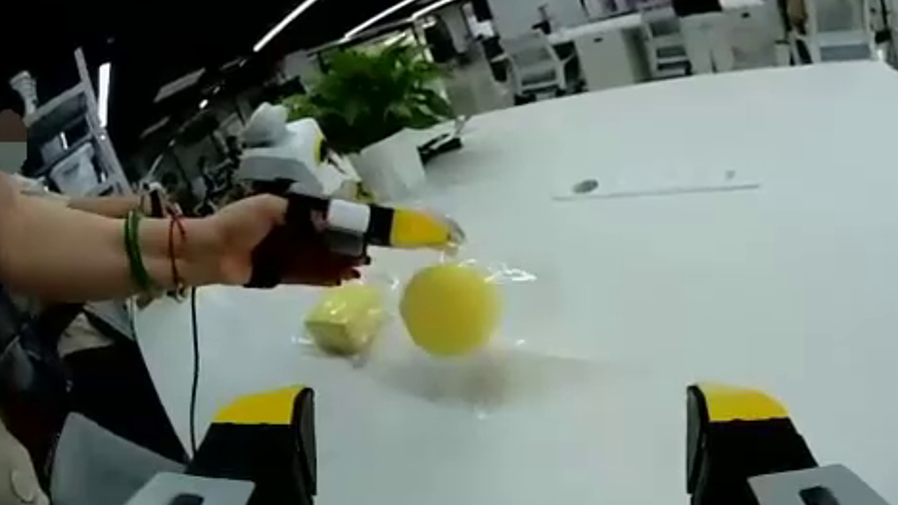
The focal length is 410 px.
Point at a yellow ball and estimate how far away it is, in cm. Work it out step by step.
Pixel: (451, 308)
Opposite edges: (401, 310), (499, 310)
Apparent span = 499 - 401 = 98 px
Actual span ~ 7.4 cm
Distance from the camera = focal length * actual span / apparent span = 410 * 7.4 / 98 = 31.0 cm
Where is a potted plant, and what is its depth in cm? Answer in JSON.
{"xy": [375, 95], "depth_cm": 75.3}
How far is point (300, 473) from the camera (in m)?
0.066
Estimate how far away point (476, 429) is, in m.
0.286
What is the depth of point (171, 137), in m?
4.348
